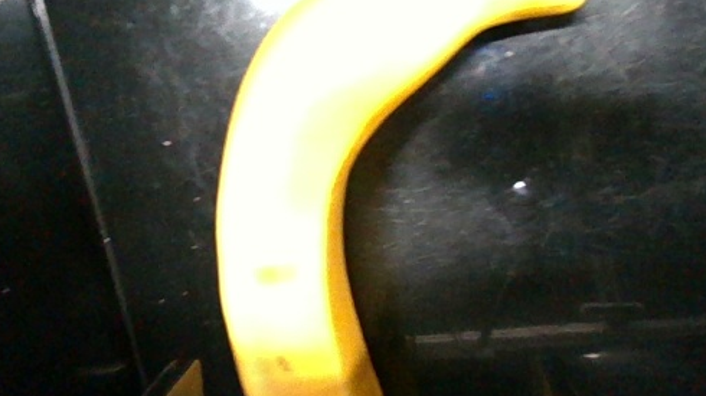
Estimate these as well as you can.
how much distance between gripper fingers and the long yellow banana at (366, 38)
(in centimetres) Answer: It measures 9.6 centimeters.
